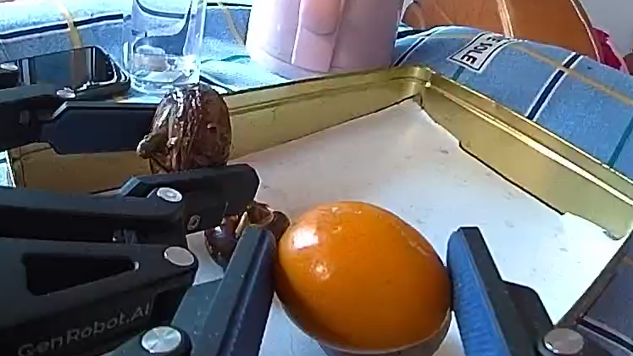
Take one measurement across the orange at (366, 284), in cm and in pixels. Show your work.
True size ≈ 3.3 cm
Opposite edges: (314, 340), (417, 230)
Size in pixels = √((417 − 314)² + (340 − 230)²) = 151 px
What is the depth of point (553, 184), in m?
0.312
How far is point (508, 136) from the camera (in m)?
0.334
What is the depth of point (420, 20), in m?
1.980
